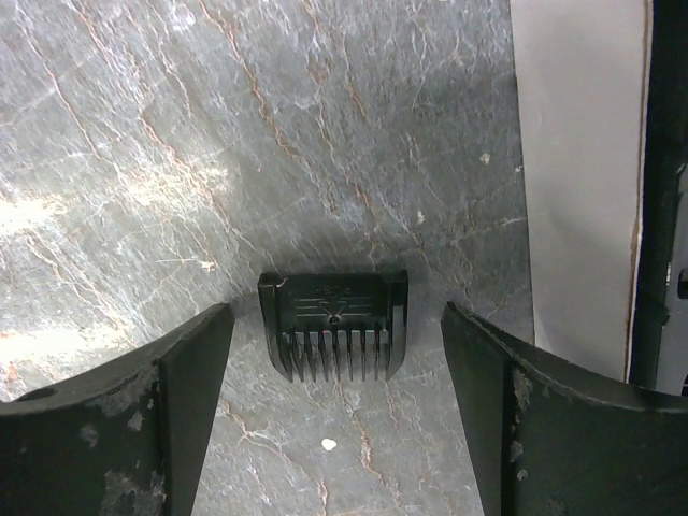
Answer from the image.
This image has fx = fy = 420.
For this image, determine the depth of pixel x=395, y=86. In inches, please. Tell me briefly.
It's roughly 4.6 in from the lens.
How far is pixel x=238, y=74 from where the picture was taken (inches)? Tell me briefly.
4.6 in.
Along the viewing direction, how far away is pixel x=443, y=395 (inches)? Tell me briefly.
Estimated at 6.7 in.
